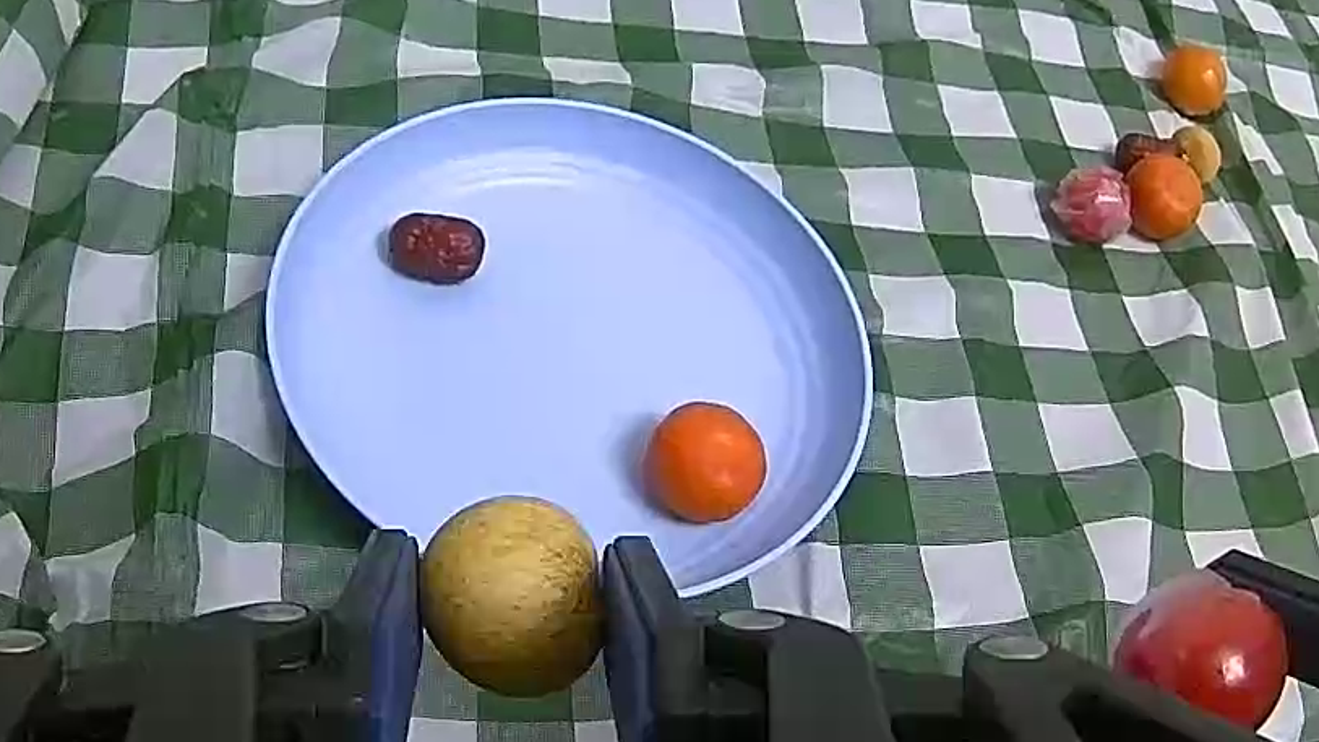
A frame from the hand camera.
the depth move for the yellow round fruit at (513, 565) to reach the orange fruit at (701, 463), relative to the camera, is farther
Since the dark red fruit at (440, 250) won't move, the light blue plate at (648, 280) must go to the left in the image to meet it.
from the camera's view, the orange fruit at (701, 463) is, relative to the dark red fruit at (440, 250), on the right.
